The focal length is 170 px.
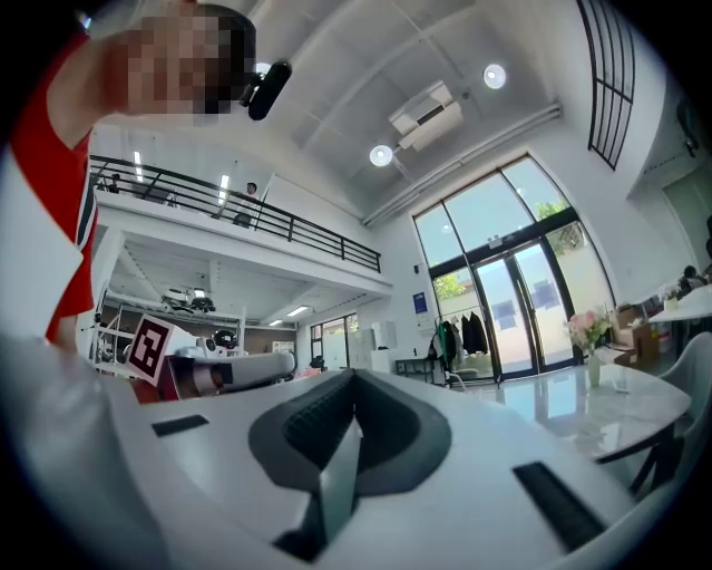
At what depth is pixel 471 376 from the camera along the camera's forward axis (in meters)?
2.702

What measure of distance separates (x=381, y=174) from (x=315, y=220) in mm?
2548

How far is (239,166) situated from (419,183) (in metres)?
5.261

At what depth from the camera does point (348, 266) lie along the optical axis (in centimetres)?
342.6

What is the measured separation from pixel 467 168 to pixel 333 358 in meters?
6.597

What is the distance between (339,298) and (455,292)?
299.9 centimetres

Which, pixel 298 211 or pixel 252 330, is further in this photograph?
pixel 252 330

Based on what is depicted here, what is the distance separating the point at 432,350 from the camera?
2920mm

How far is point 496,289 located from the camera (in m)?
2.700

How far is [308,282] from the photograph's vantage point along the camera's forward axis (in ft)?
11.427

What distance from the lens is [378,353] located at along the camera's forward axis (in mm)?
3626

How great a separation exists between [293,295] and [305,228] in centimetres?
166.5

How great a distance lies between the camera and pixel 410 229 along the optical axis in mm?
4102

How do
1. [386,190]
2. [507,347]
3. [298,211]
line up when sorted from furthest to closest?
[386,190] > [298,211] > [507,347]

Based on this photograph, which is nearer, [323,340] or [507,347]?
[507,347]

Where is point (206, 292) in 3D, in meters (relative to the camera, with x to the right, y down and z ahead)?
(-3.363, 0.170, 3.058)

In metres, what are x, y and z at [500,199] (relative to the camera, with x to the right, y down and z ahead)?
(3.189, -1.905, 2.771)

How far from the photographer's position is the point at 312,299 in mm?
4500

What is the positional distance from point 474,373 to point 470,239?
110.99 inches

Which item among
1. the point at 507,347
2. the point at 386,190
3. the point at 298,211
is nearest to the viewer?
the point at 507,347

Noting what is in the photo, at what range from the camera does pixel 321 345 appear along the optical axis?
235.73 inches

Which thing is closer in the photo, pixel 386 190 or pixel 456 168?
pixel 456 168

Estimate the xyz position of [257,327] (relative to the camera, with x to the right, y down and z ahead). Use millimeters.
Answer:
(-3855, 1660, 5962)
